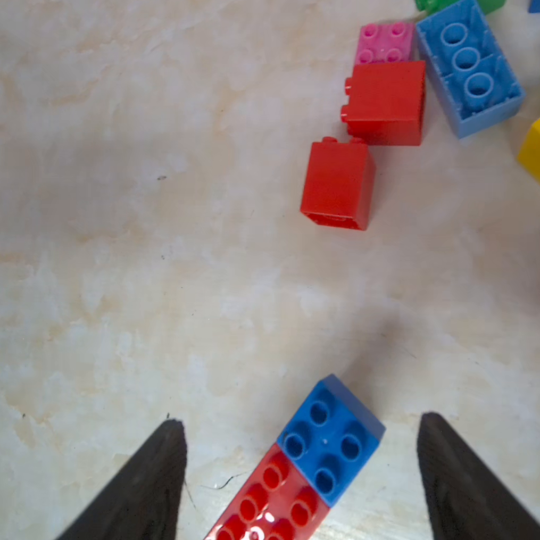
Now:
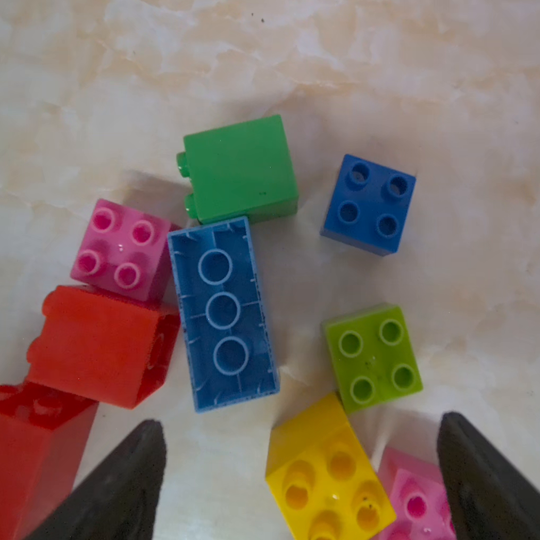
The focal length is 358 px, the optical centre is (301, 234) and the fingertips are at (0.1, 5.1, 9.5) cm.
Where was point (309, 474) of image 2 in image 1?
out of view
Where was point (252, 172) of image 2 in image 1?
out of view
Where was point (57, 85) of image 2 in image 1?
out of view
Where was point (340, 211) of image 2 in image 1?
out of view
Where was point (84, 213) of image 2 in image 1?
[344, 56]
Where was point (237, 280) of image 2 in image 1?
[473, 37]
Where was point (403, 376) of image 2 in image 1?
out of view
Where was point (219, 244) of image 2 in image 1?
[455, 19]
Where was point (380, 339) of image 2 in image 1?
out of view
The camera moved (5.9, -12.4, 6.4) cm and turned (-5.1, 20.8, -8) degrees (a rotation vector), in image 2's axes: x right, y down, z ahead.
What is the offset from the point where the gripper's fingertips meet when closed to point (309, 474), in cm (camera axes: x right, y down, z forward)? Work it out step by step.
Match in image 1: out of view, so can't triangulate
Depth by eye ~ 11.7 cm
Right of the camera ~ 0.3 cm
Down from the camera ~ 7.3 cm
From the fingertips = (right, down, depth) - fingertips = (0.3, 7.3, 11.7) - (0.1, 5.1, 9.5) = (0.2, 2.2, 2.2) cm
Between the fingers? no
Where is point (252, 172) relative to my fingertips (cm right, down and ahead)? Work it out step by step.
Match in image 1: out of view, so can't triangulate
Depth by eye ~ 13.6 cm
Right of the camera ~ -1.8 cm
Down from the camera ~ -2.2 cm
From the fingertips = (right, down, depth) - fingertips = (-1.8, -2.2, 13.6) - (0.1, 5.1, 9.5) = (-1.9, -7.3, 4.1) cm
Between the fingers? no
